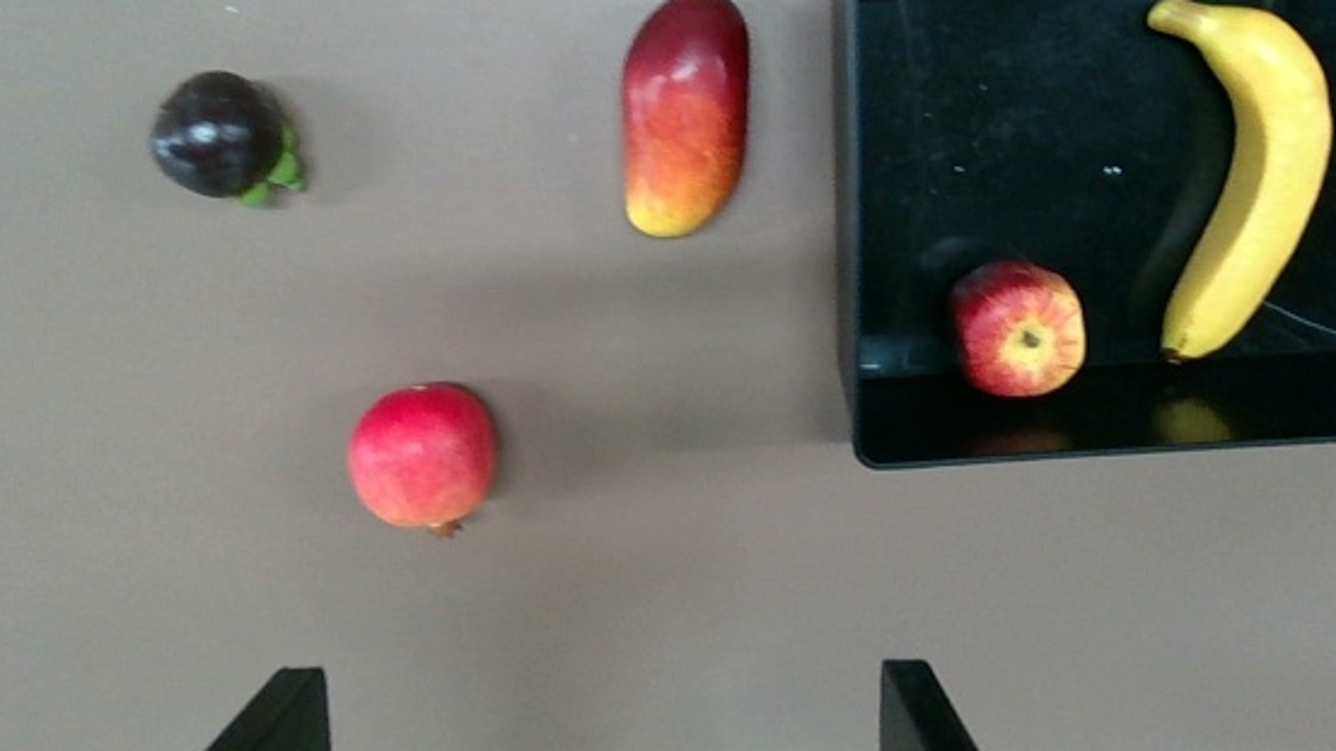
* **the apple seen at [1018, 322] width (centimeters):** 6.3
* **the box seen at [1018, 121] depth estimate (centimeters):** 49.8
